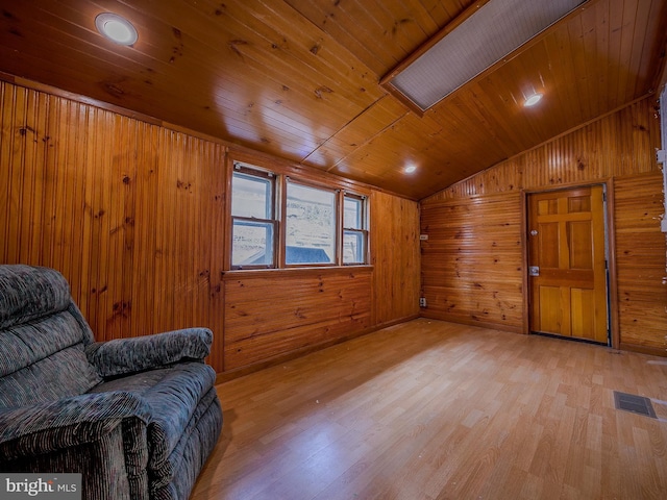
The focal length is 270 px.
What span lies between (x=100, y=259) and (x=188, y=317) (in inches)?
29.1

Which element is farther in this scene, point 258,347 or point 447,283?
point 447,283

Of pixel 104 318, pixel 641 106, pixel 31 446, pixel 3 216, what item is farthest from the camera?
pixel 641 106

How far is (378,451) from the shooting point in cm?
154

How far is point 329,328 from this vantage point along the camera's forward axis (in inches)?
134

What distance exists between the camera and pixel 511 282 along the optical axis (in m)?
4.04

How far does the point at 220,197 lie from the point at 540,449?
2900 mm

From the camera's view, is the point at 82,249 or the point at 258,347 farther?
the point at 258,347

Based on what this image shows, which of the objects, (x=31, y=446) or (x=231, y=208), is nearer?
(x=31, y=446)

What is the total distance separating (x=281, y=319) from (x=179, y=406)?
168 centimetres

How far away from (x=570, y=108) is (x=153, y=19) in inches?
161

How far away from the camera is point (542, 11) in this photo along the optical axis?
1939 millimetres

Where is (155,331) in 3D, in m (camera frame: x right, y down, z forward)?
(-1.37, 0.63, 2.08)

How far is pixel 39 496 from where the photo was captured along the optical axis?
2.77 feet

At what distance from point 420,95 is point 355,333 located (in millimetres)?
2913

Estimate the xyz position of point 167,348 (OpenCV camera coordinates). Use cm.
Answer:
(-96, 57, 156)

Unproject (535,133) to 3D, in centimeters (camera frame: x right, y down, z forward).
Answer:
(264, -152, 354)

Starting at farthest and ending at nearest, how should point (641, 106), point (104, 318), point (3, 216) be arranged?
point (641, 106), point (104, 318), point (3, 216)

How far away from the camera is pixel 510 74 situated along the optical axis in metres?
2.50

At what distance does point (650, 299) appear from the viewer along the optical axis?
10.2 ft

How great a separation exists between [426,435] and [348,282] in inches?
83.8

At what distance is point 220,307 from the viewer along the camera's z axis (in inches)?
95.8

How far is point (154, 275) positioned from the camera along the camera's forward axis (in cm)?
210
